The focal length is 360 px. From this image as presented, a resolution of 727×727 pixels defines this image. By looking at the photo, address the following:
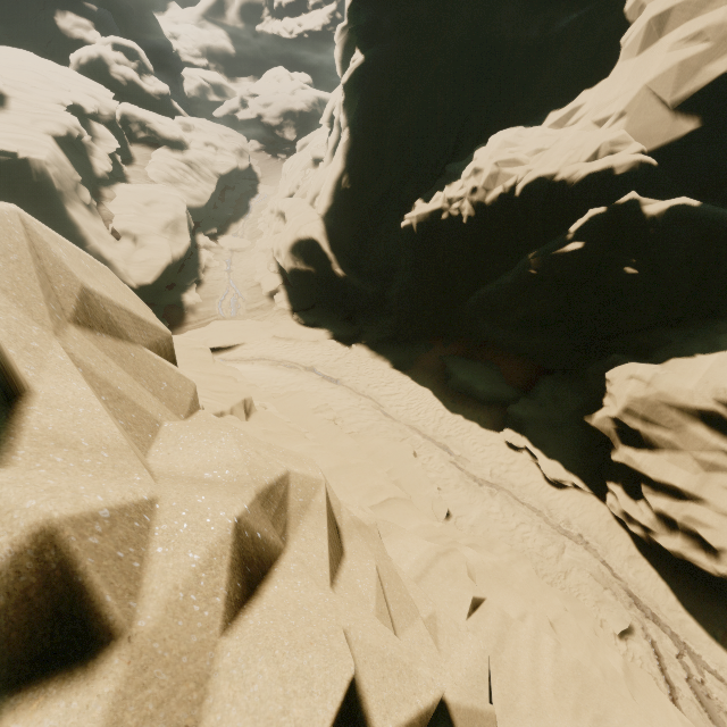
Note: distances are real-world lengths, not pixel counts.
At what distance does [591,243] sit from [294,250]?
18.0m

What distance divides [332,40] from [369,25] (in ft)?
175

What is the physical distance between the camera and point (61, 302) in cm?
146

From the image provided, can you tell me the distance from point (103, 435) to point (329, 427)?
13393 millimetres

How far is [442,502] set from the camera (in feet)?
41.3

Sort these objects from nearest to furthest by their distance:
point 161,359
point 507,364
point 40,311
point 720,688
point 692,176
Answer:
point 40,311, point 161,359, point 720,688, point 692,176, point 507,364

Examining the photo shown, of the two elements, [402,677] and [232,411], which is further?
[232,411]

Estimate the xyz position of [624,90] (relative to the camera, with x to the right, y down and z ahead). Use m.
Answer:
(9.04, -9.47, 12.60)

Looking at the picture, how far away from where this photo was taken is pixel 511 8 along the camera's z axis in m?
16.2

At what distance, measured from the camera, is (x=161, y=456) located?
139 centimetres

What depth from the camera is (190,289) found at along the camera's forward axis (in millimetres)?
25750

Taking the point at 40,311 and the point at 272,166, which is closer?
the point at 40,311

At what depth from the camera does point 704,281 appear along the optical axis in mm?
12477

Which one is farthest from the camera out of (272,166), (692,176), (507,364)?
(272,166)

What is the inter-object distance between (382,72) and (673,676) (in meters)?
26.3

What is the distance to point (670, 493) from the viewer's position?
10.6 metres

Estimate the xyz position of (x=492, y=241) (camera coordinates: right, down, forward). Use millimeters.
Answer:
(5650, -5351, 15930)

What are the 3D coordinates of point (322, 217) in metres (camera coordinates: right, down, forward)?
(-2.89, -10.18, 25.36)

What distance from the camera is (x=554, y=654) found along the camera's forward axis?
165 inches

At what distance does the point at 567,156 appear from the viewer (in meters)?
13.0

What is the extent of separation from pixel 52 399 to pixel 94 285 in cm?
97

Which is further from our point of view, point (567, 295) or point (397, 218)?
point (397, 218)

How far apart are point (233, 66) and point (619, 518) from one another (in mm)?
92170
